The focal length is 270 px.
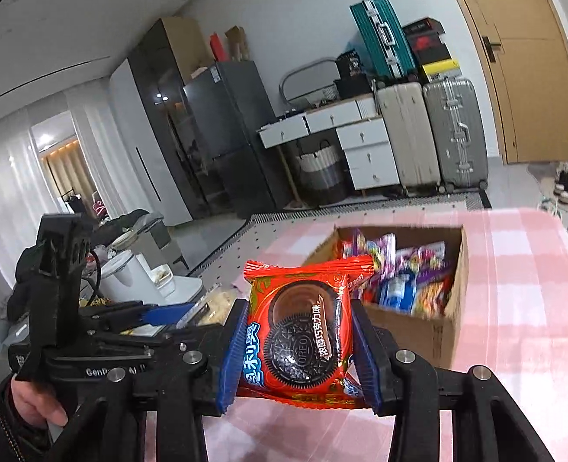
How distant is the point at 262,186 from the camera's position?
250.1 cm

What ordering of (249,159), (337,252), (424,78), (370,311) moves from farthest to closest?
(249,159)
(424,78)
(337,252)
(370,311)

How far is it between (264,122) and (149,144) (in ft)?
5.810

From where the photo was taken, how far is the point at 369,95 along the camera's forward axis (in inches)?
66.25

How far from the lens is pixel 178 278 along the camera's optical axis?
104.3cm

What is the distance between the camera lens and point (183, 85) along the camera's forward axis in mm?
2447

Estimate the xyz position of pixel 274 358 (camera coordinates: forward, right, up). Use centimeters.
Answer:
(9.8, -0.4, -5.1)

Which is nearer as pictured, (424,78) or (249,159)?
(424,78)

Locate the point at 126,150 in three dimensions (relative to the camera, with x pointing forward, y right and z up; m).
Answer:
(3.256, -2.303, 1.179)

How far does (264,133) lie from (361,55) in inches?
41.89

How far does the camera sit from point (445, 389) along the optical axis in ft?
0.198

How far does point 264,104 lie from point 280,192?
2.987 ft

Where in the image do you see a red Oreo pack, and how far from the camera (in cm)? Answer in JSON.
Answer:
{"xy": [303, 332], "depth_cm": 10.1}

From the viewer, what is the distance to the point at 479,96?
1.554 metres

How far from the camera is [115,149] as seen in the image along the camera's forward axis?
10.263 feet

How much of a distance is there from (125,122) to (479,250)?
159.81 inches

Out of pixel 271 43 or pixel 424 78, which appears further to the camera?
pixel 271 43

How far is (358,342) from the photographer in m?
0.090

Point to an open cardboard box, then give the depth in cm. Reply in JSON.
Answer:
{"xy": [428, 332], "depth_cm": 21.6}
